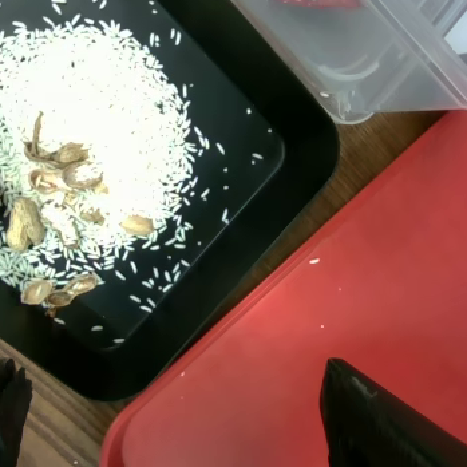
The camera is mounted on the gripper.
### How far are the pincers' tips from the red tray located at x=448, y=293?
0.280 meters

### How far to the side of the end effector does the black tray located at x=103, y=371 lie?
left: 0.038 meters

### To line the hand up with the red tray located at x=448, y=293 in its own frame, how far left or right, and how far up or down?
right: 0.191 meters / down: 0.100 meters

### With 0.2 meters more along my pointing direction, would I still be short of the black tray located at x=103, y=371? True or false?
false

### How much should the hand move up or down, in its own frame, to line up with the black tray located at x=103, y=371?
down: 0.102 meters

